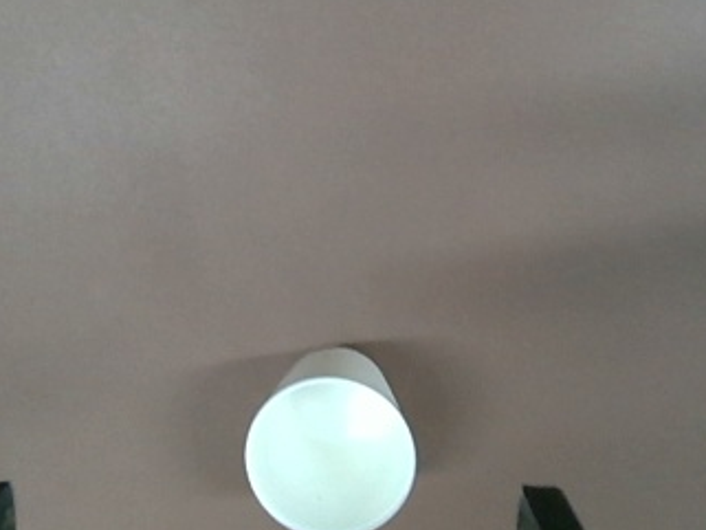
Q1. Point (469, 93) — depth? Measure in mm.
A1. 442 mm, roughly.

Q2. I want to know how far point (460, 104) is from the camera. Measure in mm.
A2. It's roughly 443 mm from the lens.

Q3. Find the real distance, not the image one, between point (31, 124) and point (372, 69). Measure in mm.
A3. About 184 mm apart.

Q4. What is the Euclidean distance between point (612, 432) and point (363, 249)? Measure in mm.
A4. Best guess: 170 mm.

